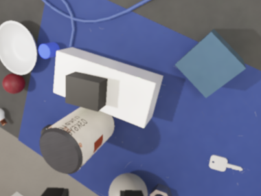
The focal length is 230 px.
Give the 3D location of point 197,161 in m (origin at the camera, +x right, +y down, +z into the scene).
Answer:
(0.106, 0.101, 0.373)

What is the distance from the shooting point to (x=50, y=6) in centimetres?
37.3

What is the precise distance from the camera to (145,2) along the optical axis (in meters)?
0.316

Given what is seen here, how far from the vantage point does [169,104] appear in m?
0.358

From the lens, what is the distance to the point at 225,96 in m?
0.323

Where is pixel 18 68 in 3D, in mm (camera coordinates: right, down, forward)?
(-214, -56, 432)

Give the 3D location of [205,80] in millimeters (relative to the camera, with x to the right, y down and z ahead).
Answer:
(88, -20, 272)

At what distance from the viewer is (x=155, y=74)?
344 millimetres

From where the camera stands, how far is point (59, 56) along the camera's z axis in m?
0.353

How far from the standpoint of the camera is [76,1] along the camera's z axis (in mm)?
359

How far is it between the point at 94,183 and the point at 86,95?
0.232 meters

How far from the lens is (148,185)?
42.5cm

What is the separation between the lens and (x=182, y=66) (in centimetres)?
27.7

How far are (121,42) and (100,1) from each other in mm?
69
